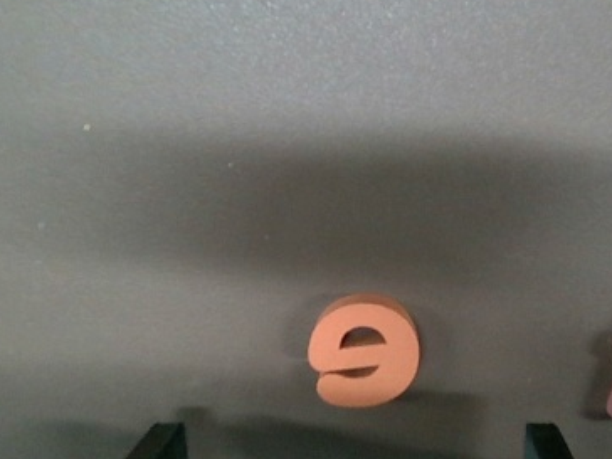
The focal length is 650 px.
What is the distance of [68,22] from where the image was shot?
0.145 metres

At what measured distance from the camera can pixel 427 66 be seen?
0.140 meters

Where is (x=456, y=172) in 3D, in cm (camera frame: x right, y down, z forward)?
(3.4, -1.3, 14.5)

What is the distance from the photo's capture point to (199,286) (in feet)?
0.515

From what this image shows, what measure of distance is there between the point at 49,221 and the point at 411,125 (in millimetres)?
85

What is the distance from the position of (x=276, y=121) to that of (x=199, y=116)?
1.7 cm

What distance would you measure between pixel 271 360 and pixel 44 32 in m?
0.089

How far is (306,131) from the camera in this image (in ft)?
0.478

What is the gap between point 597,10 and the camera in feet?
0.437

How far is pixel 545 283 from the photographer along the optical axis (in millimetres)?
149

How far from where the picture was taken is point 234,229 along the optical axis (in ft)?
0.501

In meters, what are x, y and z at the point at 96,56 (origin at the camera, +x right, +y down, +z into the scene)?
(-0.045, -0.038, 0.146)

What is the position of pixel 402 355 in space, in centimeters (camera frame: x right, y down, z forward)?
(2.2, 2.9, 14.9)

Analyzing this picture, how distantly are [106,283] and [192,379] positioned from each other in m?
0.030

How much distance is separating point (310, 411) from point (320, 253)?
40mm

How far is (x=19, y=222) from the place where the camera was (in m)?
0.157

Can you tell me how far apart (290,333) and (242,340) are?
0.037 feet

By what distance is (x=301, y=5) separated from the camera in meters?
0.139
